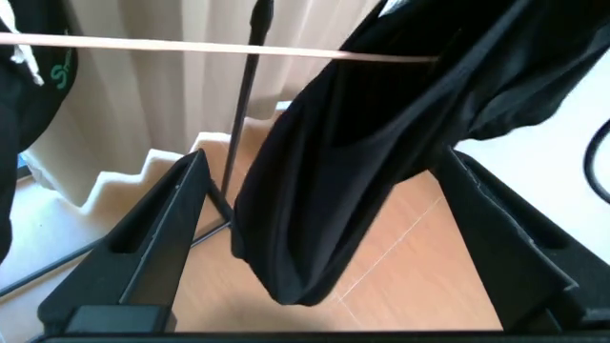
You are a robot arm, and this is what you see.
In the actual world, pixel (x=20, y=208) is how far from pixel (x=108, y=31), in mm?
736 millimetres
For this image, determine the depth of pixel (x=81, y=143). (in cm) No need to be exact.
88 centimetres
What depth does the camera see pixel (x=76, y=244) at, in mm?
986 millimetres
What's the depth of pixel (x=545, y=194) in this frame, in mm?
1234 millimetres
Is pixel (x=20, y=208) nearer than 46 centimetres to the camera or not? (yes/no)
no
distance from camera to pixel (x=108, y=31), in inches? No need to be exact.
26 inches
